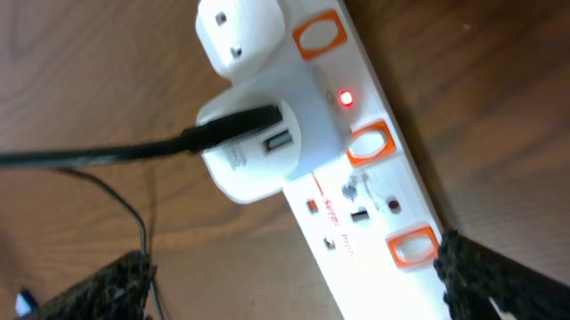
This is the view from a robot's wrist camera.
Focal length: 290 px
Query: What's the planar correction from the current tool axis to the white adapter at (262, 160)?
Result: left 0.8 cm / up 2.2 cm
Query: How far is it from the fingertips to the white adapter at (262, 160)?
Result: approximately 4.1 cm
